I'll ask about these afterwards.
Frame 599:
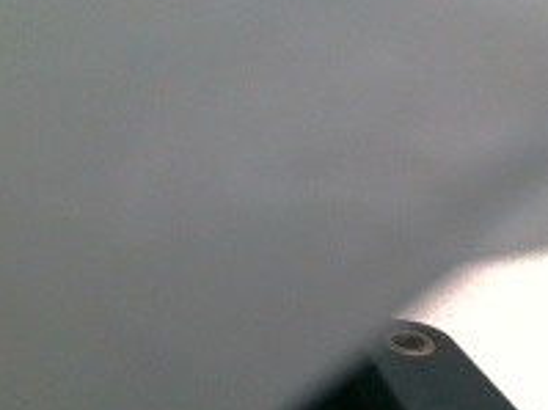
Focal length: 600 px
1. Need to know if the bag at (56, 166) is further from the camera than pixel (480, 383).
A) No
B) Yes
B)
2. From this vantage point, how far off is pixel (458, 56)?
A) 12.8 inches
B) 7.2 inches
B)
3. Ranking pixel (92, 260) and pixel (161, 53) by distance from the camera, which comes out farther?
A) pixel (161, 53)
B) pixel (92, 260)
A)
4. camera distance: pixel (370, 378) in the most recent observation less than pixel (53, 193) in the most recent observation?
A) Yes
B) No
A)
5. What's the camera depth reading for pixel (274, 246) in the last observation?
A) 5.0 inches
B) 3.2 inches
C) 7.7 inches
A)
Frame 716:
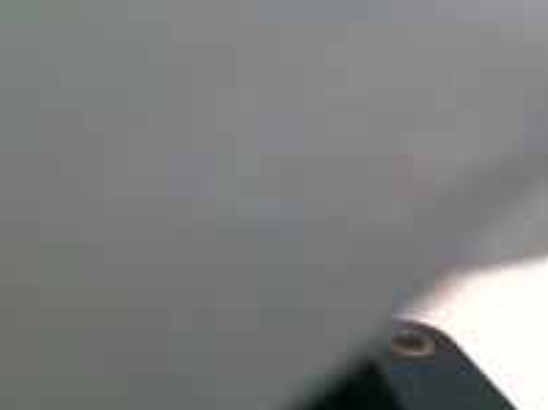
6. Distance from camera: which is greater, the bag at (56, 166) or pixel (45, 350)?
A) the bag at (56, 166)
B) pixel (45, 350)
A)
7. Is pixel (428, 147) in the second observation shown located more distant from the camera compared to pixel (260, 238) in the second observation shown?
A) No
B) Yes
B)
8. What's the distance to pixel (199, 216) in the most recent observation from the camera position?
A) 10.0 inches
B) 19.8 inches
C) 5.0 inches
C)
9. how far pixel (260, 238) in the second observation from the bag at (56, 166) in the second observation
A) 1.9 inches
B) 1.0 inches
A)
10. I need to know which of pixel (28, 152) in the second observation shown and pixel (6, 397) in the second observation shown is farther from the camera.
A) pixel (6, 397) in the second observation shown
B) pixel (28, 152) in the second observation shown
B)
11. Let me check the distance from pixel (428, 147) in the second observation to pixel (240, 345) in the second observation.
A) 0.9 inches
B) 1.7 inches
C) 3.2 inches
C)
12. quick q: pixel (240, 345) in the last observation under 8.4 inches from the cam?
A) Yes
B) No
A)
